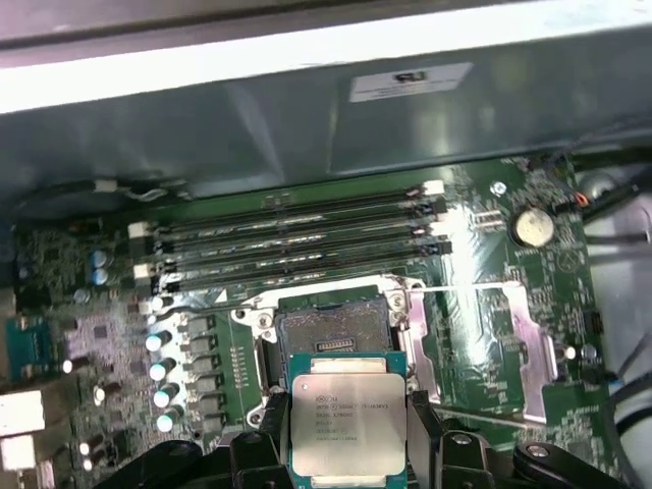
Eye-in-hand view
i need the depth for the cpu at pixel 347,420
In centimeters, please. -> Around 15.1cm
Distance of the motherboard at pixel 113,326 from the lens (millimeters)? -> Around 212mm
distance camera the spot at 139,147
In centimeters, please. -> Around 13.0cm
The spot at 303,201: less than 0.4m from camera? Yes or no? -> Yes
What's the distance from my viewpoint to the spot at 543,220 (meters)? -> Around 0.212m
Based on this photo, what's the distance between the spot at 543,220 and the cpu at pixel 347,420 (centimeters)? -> Around 14.6cm
